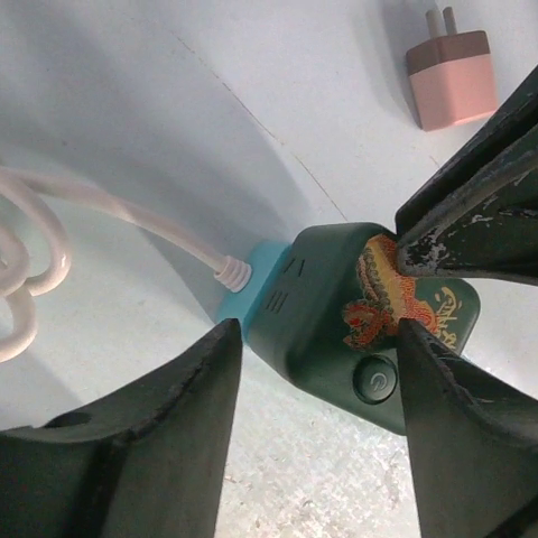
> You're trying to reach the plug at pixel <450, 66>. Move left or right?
right
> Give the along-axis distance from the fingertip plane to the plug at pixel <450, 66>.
15.2 cm
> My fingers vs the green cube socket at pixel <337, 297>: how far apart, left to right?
right: 0.6 cm
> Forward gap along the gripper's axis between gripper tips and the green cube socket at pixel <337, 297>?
0.6 cm
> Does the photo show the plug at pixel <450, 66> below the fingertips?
no
